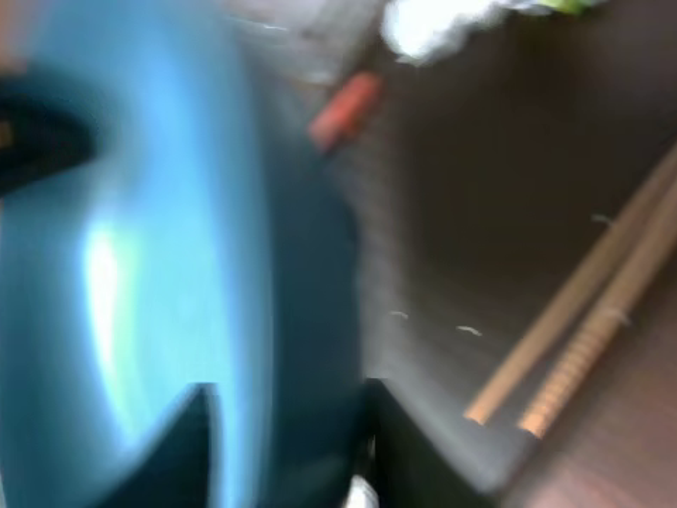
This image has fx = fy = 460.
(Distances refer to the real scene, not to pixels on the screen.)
What's the spatial distance between the spot at pixel (208,435) and the spot at pixel (385,27)? Tell me briefly.

Around 0.439 m, point to point.

Tell me the distance between the camera and the spot at pixel (435,120). Tell me briefly.

Around 0.386 m.

Is the spot at pixel (385,27) more than 0.2 m from where the picture was taken? True or false?

True.

